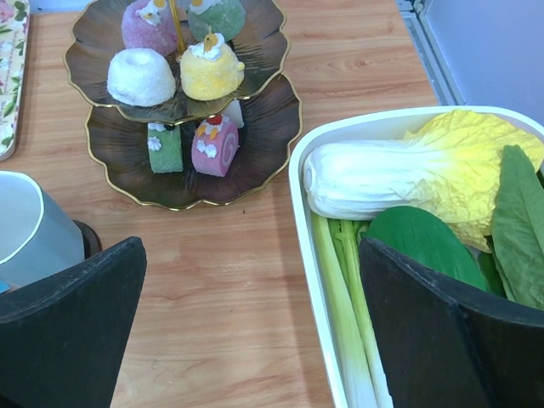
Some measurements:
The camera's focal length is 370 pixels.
nearer to lens (the spot at (348, 309) / the spot at (447, 279)) ... The spot at (447, 279).
farther object (the spot at (376, 19) | the spot at (185, 147)) ... The spot at (376, 19).
the spot at (483, 250) depth estimate ... 0.364 metres.
